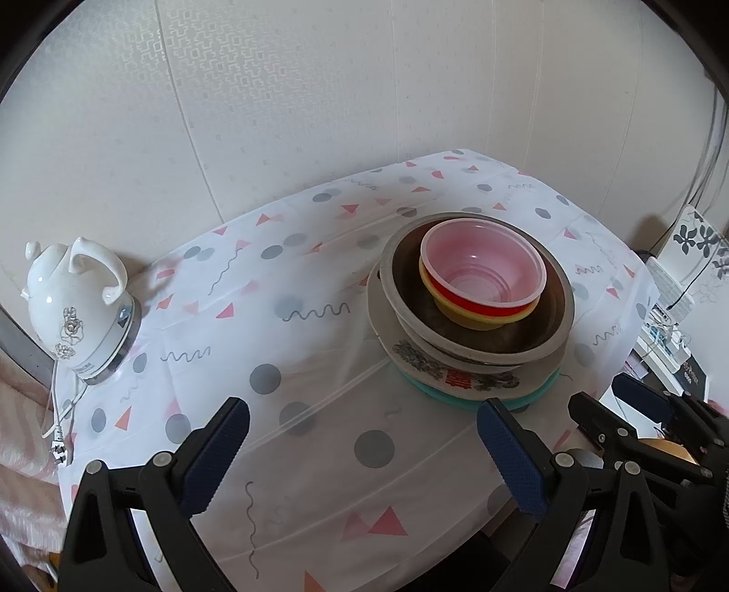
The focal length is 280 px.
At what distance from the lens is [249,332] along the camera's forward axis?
0.899 ft

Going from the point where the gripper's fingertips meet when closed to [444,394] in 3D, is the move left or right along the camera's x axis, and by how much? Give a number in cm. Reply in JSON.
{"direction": "right", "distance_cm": 6.4}

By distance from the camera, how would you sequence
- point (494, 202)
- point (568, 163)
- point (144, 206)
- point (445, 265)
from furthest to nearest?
point (568, 163)
point (494, 202)
point (144, 206)
point (445, 265)

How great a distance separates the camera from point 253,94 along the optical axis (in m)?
0.299

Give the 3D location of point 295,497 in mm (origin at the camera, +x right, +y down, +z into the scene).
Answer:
(-51, 140, 177)

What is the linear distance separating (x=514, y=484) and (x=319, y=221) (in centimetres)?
39.2

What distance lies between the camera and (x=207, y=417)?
0.217 metres

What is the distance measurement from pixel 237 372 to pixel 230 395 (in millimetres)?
24

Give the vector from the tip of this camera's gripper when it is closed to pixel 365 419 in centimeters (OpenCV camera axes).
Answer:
(0.3, 5.0, 8.5)

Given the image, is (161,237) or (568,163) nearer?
(161,237)

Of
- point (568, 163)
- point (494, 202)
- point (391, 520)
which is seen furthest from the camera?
point (568, 163)

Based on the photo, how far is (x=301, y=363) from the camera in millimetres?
250

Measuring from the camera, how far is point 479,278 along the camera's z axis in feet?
0.863

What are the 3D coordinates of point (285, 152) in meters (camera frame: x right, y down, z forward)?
(-0.130, -0.276, 0.405)

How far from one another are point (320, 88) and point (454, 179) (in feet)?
0.984

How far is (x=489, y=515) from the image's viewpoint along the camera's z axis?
15.6 centimetres

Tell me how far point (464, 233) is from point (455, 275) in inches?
1.70

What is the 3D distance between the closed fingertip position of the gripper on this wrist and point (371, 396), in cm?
10.3

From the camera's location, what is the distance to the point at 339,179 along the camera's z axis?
1.563ft

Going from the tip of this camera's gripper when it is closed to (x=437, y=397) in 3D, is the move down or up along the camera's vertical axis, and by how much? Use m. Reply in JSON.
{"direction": "down", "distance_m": 0.030}

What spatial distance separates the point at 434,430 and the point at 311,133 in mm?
475

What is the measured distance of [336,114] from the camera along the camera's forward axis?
398mm

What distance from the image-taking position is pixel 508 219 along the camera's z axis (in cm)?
38.4

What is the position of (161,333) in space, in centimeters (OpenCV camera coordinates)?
(-24.6, 2.2, 27.9)

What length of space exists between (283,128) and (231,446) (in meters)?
0.461

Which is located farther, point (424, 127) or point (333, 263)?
point (424, 127)

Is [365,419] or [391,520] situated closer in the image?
[391,520]
